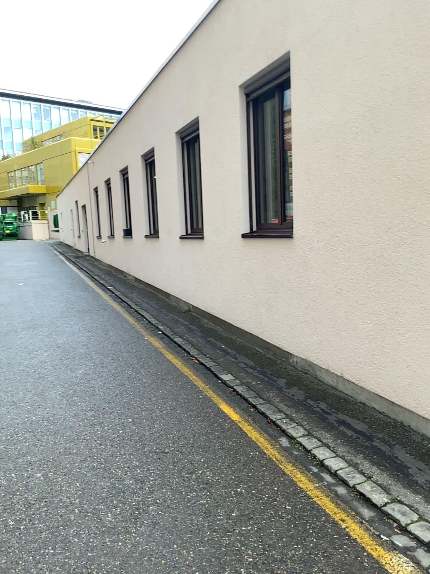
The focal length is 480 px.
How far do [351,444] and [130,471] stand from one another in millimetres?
1502

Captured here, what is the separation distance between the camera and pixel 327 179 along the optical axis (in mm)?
4086

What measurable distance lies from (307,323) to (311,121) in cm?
186

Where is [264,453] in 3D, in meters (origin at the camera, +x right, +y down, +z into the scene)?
(0.34, 1.17, 3.24)

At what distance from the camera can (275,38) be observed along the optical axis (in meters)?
4.93

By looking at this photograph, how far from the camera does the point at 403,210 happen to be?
10.8 ft

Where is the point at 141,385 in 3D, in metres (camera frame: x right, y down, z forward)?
(-0.69, 0.99, 4.50)

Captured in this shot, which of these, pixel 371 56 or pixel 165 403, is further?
pixel 165 403

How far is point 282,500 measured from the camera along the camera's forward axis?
2.68 m

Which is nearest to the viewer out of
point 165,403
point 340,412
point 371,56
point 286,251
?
point 371,56

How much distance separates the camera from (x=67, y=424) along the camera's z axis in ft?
11.9

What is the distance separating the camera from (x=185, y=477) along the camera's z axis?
2.91 metres

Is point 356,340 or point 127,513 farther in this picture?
point 356,340

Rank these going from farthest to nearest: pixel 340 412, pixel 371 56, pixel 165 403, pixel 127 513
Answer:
pixel 165 403
pixel 340 412
pixel 371 56
pixel 127 513

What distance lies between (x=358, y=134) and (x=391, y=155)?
0.42m

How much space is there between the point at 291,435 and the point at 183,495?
106 centimetres

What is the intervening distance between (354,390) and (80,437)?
223cm

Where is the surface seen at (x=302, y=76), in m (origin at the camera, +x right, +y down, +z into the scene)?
(0.81, -1.87, 4.35)

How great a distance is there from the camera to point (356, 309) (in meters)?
3.88

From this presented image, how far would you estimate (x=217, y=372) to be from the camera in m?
4.91

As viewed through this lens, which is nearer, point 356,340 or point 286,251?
point 356,340

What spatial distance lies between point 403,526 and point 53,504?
187 centimetres

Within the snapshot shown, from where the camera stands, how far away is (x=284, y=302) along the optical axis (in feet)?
16.3
